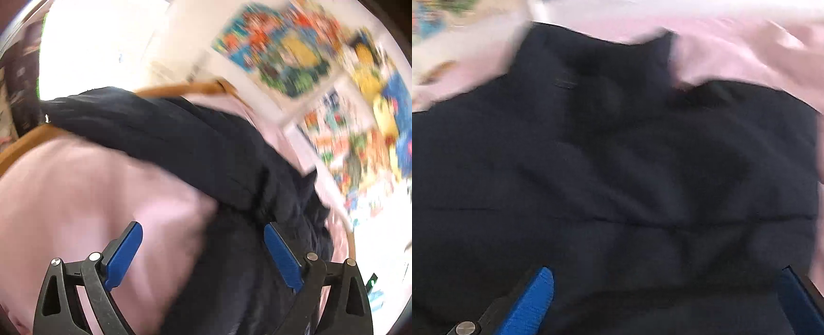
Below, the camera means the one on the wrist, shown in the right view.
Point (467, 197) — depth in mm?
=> 231 millimeters
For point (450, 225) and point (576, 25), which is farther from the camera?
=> point (576, 25)
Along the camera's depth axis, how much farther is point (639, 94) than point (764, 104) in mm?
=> 95 millimeters
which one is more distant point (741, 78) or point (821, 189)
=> point (741, 78)
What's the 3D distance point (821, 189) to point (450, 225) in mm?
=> 316 millimeters
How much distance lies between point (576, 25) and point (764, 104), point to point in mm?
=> 504 millimeters
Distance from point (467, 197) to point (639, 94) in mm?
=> 224 millimeters
